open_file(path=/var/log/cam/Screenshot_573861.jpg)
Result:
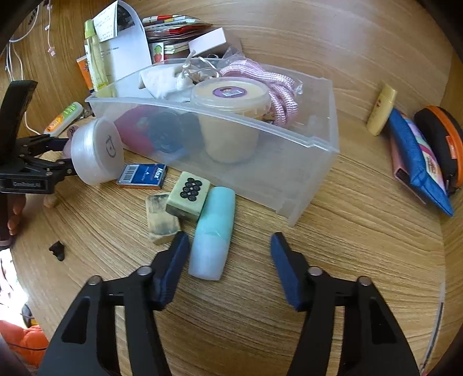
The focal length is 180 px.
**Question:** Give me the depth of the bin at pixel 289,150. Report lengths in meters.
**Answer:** It's about 0.089 m away.

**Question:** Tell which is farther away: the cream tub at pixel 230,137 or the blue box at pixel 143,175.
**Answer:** The blue box is more distant.

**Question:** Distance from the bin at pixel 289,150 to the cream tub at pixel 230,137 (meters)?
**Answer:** Roughly 0.036 m in a straight line.

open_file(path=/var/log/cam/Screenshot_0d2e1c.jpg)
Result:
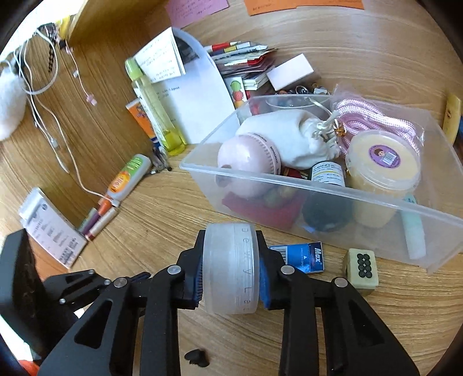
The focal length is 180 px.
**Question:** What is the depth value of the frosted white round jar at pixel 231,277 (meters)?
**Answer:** I'd estimate 0.086 m.

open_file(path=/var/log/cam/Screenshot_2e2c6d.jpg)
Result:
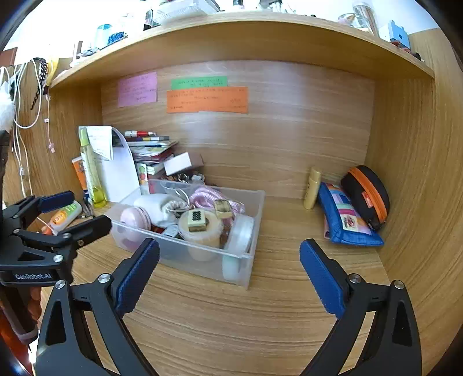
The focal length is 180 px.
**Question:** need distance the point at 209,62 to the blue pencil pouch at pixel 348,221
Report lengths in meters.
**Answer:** approx 0.451 m

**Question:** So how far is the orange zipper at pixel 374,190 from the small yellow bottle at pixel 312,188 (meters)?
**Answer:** Around 0.155 m.

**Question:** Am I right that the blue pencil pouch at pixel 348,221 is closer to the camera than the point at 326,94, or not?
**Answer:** yep

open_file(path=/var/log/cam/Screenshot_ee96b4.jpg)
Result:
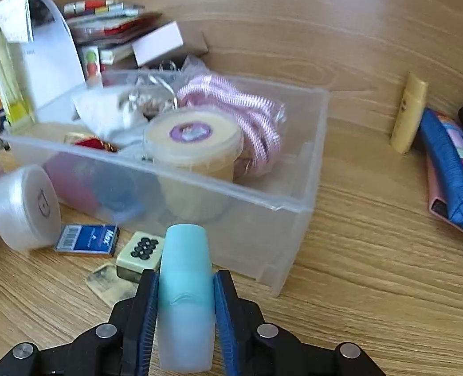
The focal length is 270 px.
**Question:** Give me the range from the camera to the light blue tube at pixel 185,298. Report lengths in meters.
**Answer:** About 0.101 m.

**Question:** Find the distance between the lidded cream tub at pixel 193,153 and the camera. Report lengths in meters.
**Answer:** 0.166 m.

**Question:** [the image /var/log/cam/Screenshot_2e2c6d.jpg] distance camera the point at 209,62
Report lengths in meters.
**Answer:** 0.340 m from the camera.

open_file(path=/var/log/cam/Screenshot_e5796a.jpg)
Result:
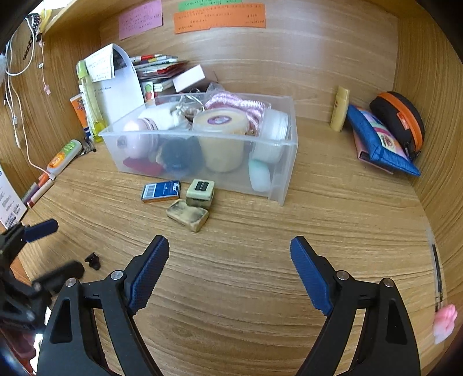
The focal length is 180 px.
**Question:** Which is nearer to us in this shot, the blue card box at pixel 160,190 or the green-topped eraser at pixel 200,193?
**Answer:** Closer: the green-topped eraser

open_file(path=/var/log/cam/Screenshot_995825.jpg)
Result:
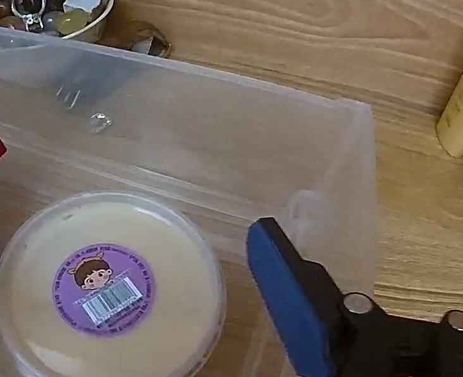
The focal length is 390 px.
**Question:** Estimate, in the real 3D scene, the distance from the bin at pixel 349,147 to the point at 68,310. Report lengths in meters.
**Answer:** approx 0.122 m

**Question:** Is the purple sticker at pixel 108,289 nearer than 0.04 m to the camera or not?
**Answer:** nope

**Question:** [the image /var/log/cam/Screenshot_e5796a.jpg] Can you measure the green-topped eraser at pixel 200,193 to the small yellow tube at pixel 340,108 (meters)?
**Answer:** About 0.333 m.

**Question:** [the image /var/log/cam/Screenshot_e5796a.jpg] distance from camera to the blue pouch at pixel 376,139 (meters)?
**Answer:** It's about 0.198 m away.

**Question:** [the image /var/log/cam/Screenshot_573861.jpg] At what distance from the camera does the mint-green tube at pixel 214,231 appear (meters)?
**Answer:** Roughly 0.118 m.

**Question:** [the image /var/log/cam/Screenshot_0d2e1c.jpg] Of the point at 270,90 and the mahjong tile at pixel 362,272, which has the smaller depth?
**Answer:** The mahjong tile at pixel 362,272 is nearer.

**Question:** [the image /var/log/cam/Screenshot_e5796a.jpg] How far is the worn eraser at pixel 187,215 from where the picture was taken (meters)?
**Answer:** It's about 0.175 m away.

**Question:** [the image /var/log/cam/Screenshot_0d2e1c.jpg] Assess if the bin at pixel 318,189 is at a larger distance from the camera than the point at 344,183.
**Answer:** nope

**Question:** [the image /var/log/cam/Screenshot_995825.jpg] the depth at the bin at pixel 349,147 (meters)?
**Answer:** Depth: 0.159 m.

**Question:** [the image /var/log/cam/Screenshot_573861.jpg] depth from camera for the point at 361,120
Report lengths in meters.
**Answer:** Maybe 0.262 m.

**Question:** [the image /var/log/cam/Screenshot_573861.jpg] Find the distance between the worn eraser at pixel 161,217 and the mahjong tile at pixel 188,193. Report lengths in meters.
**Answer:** Close to 0.028 m.

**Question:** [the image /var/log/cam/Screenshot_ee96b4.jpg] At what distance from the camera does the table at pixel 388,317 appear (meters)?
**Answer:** 0.153 m or so.

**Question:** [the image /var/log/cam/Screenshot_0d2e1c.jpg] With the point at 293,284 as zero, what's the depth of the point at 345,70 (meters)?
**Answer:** 0.139 m behind.

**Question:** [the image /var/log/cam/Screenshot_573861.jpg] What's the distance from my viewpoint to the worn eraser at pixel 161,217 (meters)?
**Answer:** Approximately 0.126 m.

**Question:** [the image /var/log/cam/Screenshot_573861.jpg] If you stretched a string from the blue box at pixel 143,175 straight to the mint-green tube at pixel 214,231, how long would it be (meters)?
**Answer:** Around 0.093 m.

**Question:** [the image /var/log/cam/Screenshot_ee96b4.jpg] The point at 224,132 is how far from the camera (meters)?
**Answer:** The depth is 0.183 m.

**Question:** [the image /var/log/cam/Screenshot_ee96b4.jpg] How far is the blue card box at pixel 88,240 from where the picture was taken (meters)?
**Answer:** 0.182 m, roughly.

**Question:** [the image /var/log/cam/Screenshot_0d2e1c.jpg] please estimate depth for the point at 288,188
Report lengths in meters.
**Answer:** Looks like 0.106 m.

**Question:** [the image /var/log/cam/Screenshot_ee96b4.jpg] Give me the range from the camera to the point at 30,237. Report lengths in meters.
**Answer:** It's about 0.149 m away.

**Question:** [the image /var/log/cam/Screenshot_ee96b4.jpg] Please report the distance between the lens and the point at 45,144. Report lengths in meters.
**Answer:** Estimated at 0.162 m.

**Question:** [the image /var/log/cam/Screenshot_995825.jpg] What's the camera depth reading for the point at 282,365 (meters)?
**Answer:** Its depth is about 0.167 m.

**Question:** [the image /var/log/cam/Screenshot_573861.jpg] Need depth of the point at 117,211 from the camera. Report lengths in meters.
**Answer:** The point at 117,211 sits about 0.140 m away.

